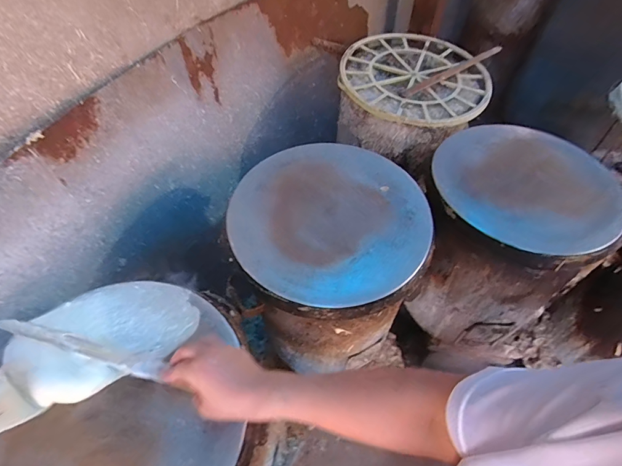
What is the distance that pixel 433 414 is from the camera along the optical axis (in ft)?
1.147

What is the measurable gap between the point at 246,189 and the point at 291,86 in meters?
0.617

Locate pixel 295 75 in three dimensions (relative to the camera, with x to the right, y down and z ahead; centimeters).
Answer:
(-5.0, -51.0, 117.3)

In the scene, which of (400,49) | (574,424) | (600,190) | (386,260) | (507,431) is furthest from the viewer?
(400,49)

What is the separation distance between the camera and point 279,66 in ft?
3.624

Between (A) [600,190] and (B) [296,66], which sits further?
(B) [296,66]

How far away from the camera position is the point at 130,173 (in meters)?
0.813

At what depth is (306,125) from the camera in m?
1.283

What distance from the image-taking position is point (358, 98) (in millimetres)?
943

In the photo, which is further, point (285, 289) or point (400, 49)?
point (400, 49)

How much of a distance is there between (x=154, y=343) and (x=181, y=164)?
0.548 m

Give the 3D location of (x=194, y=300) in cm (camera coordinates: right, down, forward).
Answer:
(-17.9, 10.4, 57.3)

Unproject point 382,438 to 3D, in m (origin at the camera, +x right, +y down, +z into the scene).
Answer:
(0.073, 0.207, 0.368)

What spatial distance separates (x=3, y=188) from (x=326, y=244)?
52.3 cm

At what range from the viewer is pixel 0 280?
0.626m

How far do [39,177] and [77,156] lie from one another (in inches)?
3.04

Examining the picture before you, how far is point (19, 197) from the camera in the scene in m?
0.620

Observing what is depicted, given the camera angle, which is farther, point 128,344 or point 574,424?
point 128,344

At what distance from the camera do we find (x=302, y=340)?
0.779m

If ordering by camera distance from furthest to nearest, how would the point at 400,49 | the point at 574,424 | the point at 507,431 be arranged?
the point at 400,49 > the point at 507,431 > the point at 574,424

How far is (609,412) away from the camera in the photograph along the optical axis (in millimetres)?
182

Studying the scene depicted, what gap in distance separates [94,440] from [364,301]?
15.72 inches

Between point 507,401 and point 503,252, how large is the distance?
18.61 inches
